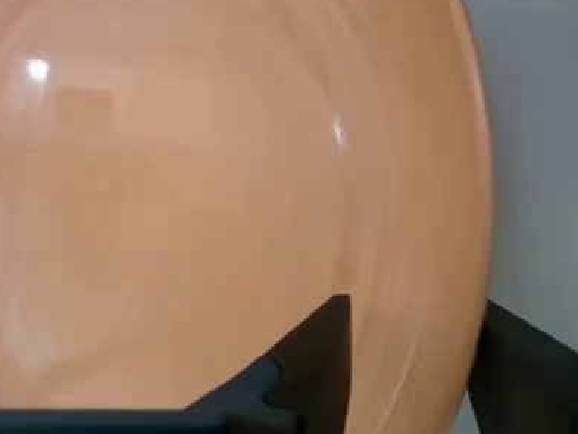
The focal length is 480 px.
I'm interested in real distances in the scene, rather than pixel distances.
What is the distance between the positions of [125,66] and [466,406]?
143 mm

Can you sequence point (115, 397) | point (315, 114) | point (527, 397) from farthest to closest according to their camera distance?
point (115, 397) → point (315, 114) → point (527, 397)

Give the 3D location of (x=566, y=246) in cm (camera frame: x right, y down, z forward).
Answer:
(7.0, 0.7, 11.2)

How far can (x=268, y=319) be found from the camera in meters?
0.141

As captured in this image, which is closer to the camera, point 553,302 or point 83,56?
point 553,302

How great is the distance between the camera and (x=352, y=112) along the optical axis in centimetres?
13.0

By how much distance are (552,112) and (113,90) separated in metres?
0.130

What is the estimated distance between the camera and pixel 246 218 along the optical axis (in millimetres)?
141

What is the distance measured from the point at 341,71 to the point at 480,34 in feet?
0.124

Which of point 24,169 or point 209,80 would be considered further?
point 24,169

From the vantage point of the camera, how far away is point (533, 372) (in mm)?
67

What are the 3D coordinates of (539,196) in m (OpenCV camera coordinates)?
(0.064, -0.005, 0.115)

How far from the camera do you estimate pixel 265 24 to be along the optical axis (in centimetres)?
13.8

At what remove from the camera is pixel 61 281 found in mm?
170

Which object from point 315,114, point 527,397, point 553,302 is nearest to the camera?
point 527,397

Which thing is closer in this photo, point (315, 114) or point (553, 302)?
point (553, 302)

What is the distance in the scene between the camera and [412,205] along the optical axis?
0.123 meters

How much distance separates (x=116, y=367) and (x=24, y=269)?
48 millimetres

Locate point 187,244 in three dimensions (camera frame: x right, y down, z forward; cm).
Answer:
(-3.0, 0.8, 14.9)

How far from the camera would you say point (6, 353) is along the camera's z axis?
181mm

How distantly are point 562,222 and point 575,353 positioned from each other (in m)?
0.053

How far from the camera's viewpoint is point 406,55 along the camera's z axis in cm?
12.5

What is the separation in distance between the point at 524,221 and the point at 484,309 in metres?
0.039
